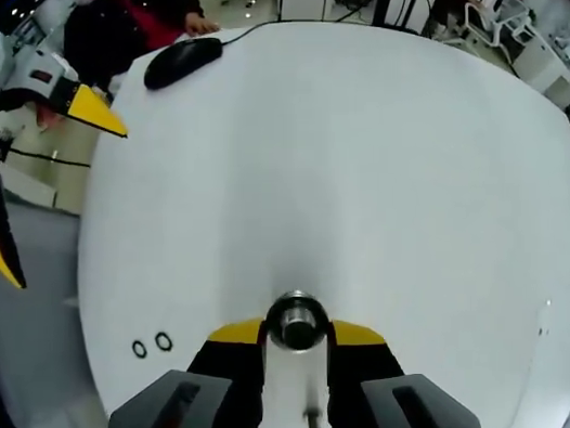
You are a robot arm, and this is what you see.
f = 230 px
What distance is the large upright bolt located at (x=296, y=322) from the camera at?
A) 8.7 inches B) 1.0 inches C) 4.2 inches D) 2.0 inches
C
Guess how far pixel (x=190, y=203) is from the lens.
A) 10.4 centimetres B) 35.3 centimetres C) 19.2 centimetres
C
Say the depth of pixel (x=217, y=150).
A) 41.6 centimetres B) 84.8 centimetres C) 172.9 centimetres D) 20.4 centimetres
D
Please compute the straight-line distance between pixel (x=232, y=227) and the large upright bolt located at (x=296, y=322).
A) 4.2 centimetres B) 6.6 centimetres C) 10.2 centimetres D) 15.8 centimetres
C
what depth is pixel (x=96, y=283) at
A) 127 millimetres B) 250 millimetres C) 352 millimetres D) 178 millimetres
D
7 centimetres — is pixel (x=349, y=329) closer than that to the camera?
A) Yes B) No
B
